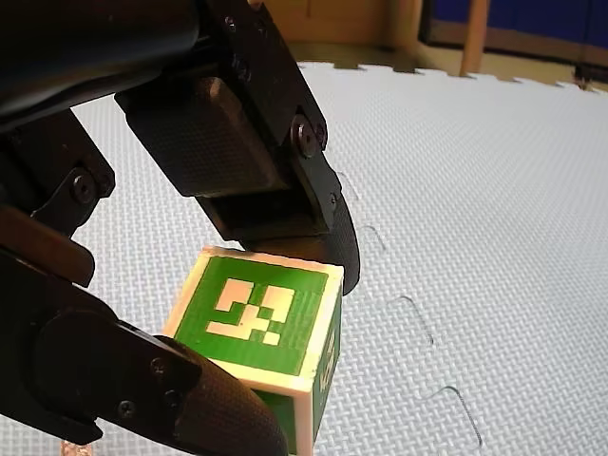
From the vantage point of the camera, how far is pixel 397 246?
0.32 meters

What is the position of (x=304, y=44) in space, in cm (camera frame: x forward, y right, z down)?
(236.9, 17.8, -83.6)

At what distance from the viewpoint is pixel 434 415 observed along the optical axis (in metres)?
0.23

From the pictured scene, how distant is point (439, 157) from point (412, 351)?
0.19 meters

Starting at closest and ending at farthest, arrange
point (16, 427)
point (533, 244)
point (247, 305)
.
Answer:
point (247, 305), point (16, 427), point (533, 244)

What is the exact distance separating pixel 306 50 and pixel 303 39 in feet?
0.26

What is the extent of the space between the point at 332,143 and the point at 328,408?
0.735ft

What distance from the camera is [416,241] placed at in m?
0.32

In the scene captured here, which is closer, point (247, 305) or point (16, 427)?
point (247, 305)

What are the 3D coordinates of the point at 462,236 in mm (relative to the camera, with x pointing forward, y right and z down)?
(331, 109, -13)

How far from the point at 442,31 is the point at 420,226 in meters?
2.44

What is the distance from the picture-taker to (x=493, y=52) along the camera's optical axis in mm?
2480

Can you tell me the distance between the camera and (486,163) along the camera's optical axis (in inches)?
16.00

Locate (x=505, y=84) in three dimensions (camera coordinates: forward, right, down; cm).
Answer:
(56.5, 24.2, -17.3)

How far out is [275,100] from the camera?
0.12 metres

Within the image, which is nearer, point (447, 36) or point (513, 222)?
point (513, 222)

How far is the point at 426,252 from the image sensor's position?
0.32m

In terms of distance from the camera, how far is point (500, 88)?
0.55 m

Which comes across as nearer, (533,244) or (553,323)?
(553,323)

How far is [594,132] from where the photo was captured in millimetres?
488

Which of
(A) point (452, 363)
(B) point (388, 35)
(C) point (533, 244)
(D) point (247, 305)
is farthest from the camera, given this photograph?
(B) point (388, 35)

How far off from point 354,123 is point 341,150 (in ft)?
0.16
